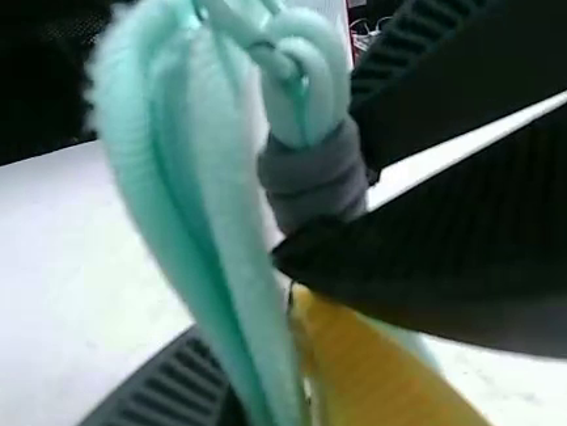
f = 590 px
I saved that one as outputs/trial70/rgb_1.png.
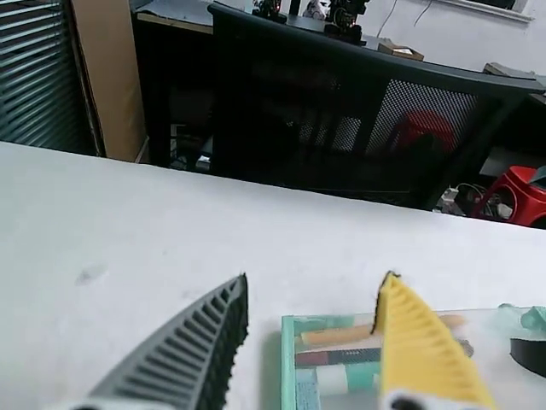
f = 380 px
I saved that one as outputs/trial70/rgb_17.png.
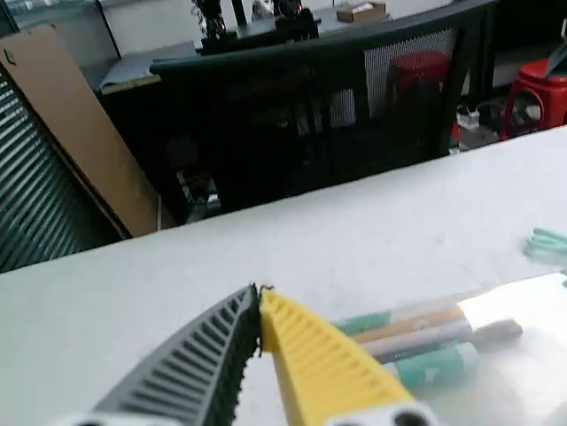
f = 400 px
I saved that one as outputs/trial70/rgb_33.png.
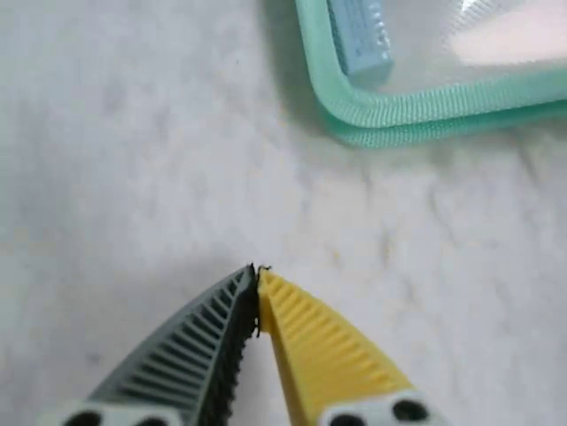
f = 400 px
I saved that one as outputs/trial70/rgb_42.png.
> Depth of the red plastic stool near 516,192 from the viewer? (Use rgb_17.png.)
I'd estimate 1.571 m.
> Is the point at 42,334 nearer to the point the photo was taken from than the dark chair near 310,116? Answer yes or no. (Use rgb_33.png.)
Yes.
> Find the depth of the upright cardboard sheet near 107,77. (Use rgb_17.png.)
Looks like 1.024 m.
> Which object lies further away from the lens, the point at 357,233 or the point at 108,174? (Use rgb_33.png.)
The point at 108,174 sits farther back.
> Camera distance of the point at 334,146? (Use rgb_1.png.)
It's 0.103 m away.
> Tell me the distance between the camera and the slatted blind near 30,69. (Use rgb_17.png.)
The camera is 0.763 m from the slatted blind near 30,69.
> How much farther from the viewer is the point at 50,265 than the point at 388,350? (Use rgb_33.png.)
Roughly 0.206 m.
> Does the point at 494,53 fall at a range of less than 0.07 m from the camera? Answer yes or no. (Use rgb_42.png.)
No.
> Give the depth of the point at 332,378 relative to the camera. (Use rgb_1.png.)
That's 0.103 m.
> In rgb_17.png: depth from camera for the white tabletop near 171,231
0.407 m, roughly.
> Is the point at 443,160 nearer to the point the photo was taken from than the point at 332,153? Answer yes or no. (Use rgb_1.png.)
No.
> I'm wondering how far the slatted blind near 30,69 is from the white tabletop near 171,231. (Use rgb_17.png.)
Roughly 0.595 m.
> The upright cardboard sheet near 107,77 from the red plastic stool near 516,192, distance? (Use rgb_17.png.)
Close to 1.556 m.
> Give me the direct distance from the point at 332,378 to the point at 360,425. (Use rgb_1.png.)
Roughly 0.011 m in a straight line.
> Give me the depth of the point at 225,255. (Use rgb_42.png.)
Approximately 0.172 m.
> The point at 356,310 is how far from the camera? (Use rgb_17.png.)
Its depth is about 0.364 m.
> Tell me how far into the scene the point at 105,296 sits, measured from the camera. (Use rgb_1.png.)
0.358 m.
